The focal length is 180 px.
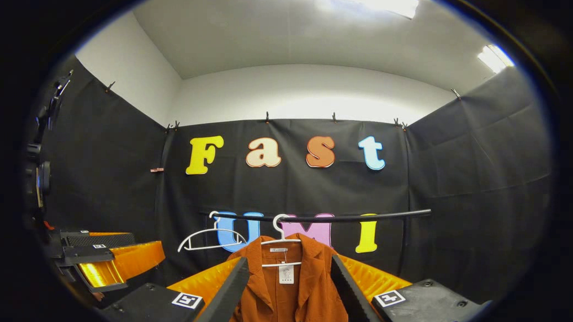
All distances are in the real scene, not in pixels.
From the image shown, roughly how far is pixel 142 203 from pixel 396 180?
173.7cm

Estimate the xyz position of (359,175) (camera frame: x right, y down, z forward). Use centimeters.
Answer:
(47.5, 10.1, 106.9)

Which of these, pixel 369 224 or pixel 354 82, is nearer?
pixel 369 224

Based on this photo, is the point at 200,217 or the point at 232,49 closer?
the point at 200,217

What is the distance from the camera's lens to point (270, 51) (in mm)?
1657

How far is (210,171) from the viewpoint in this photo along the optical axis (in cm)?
107.9

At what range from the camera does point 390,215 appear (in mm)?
353

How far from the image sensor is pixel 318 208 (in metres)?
0.997

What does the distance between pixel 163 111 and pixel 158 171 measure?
3.127 ft

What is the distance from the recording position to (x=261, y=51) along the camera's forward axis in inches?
64.89

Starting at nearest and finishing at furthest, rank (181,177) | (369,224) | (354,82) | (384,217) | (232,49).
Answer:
(384,217) < (369,224) < (181,177) < (232,49) < (354,82)

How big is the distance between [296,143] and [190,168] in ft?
2.464

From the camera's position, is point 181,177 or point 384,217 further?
point 181,177

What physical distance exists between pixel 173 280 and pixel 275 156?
1.269 meters

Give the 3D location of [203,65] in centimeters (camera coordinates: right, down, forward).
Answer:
(-101.2, -137.9, 169.7)

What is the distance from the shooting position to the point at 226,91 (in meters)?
1.719

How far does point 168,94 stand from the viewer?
61.26 inches

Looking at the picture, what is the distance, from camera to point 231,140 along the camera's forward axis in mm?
1158

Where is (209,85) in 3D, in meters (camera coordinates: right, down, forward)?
(-0.904, -1.044, 1.767)

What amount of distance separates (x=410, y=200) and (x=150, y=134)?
192.9 centimetres

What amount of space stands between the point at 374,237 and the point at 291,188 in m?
0.642

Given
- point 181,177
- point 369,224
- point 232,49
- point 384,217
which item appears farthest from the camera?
point 232,49

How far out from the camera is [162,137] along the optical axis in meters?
1.127
